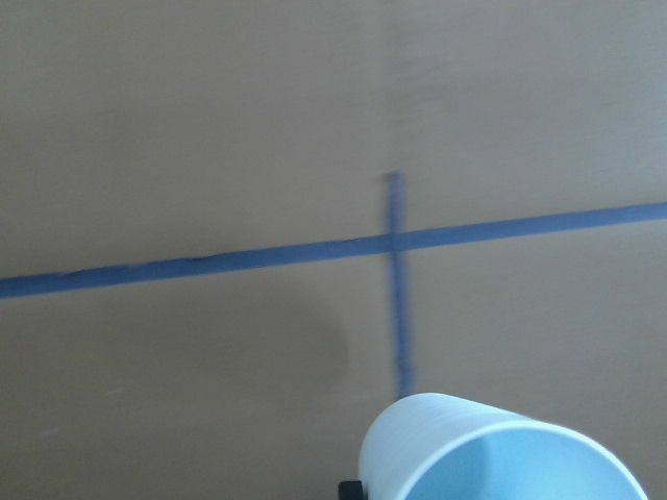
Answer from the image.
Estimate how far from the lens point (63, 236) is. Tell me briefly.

0.241 m, roughly.

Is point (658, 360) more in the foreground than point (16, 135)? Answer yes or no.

No.

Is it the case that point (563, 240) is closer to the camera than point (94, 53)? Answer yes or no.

No.

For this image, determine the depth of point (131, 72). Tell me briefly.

Its depth is about 0.246 m.

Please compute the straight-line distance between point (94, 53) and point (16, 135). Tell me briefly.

Around 0.056 m, point to point.

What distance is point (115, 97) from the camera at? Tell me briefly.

Looks like 0.245 m.

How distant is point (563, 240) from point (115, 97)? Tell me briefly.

About 0.260 m apart.

